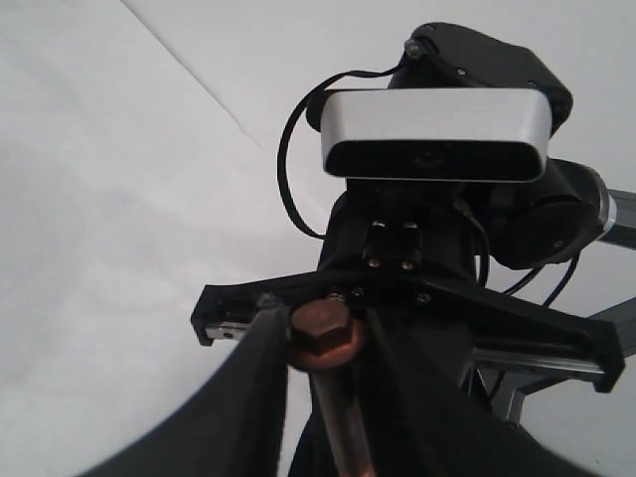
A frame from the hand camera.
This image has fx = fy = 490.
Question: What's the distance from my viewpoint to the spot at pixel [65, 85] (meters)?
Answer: The camera is 0.562 meters from the spot at pixel [65, 85].

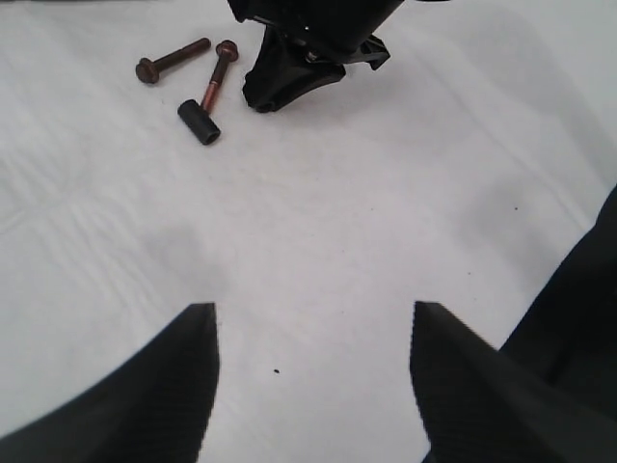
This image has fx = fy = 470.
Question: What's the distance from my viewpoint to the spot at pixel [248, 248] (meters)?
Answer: The camera is 0.363 meters from the spot at pixel [248, 248].

